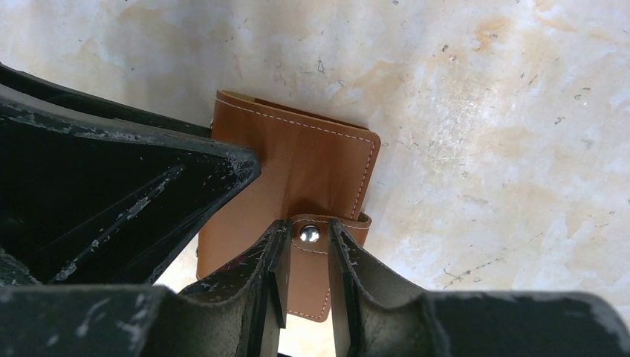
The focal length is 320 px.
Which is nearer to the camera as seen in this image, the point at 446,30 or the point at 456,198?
the point at 446,30

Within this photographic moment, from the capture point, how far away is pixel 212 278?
7.9 cm

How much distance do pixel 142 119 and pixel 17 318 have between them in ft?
0.358

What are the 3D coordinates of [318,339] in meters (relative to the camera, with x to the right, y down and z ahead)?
(0.002, 0.100, 0.201)

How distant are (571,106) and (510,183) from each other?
41 mm

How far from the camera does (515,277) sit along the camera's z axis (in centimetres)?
17.1

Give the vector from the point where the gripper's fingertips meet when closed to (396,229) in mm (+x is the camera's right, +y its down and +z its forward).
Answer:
(47, 5, 20)

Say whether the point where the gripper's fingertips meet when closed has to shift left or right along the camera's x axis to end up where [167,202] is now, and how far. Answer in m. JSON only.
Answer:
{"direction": "left", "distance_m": 0.045}

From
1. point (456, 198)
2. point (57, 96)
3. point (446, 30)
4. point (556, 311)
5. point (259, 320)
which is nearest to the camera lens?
point (556, 311)

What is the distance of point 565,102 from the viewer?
139 mm

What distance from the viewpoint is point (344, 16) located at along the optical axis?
137mm

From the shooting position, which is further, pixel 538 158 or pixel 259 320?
pixel 538 158

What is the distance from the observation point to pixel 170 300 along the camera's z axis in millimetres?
37

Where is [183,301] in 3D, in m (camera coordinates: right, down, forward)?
(-0.016, 0.015, 0.040)

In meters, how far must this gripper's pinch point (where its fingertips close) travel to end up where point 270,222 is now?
0.020

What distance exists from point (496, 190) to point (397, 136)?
56 mm

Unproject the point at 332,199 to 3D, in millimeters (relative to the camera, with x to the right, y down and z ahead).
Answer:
(8, 9, 148)

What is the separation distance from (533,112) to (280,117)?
112 mm

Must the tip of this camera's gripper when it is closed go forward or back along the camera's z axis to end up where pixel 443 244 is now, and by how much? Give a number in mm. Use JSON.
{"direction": "forward", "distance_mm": 20}

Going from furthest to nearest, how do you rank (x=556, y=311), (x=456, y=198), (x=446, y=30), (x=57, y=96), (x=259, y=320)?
(x=456, y=198) → (x=446, y=30) → (x=57, y=96) → (x=259, y=320) → (x=556, y=311)

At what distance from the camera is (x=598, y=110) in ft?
0.454

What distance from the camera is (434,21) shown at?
0.440 ft

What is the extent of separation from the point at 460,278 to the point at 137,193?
162mm

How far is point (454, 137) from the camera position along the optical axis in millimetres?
149

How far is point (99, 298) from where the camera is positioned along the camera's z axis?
0.108ft

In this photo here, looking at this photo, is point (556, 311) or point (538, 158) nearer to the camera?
point (556, 311)
